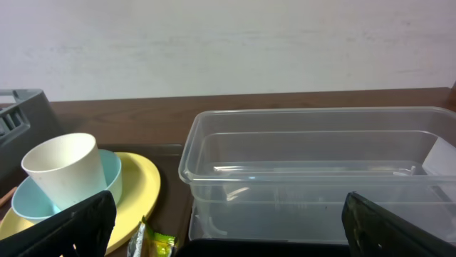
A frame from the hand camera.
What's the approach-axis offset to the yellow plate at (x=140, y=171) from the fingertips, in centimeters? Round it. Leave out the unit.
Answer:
22
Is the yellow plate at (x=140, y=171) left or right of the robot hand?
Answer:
left
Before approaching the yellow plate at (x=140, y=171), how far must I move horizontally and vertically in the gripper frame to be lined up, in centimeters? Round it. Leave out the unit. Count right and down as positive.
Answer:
-13, 13
